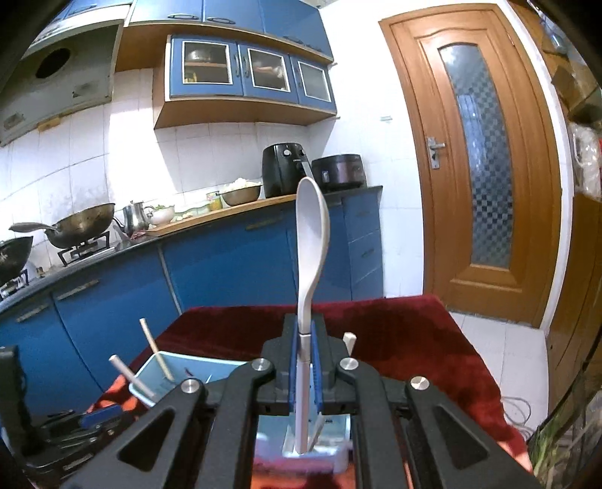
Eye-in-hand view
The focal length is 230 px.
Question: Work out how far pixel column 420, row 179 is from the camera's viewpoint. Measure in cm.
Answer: 113.0 cm

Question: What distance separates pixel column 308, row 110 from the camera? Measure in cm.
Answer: 118.8 cm

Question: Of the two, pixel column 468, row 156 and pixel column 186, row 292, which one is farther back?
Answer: pixel column 468, row 156

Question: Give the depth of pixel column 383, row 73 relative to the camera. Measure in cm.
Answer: 99.1 cm

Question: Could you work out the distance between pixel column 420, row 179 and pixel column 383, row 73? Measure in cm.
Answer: 71.4 cm

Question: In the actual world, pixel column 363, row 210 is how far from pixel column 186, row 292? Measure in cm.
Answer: 100.5 cm

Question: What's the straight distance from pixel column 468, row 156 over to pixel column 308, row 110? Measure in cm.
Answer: 96.1 cm

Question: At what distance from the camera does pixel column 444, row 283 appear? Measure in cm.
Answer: 121.8 cm

